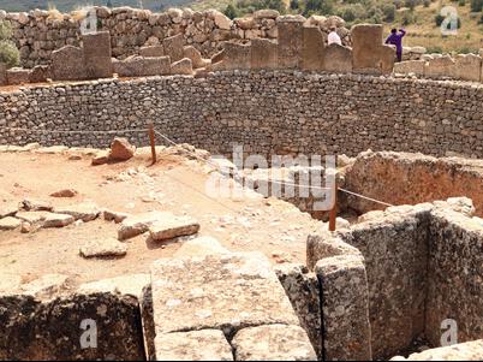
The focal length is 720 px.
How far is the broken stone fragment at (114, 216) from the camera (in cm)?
1065.6
